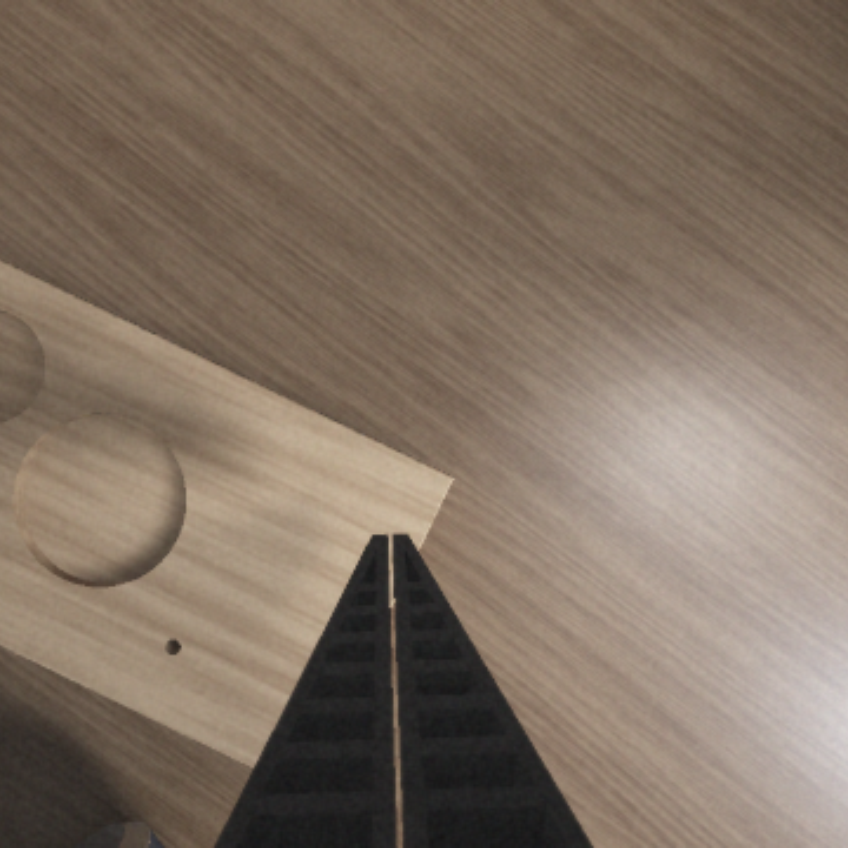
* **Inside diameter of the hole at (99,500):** 4.6cm
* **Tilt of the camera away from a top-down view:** 3 deg
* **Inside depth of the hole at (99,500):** 0.5cm
